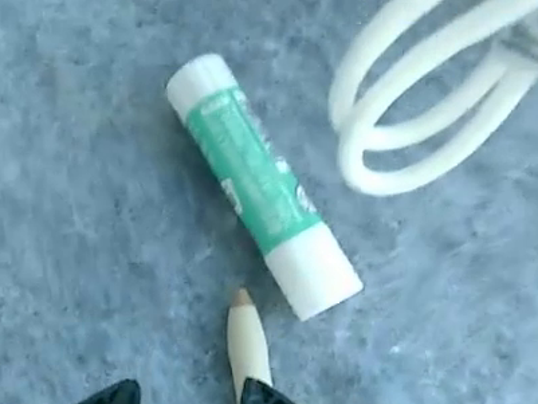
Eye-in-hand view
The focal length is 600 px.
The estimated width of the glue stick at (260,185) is 0.7 inches.
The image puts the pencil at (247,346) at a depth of 6.6 inches.
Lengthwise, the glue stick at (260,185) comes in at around 3.2 inches.
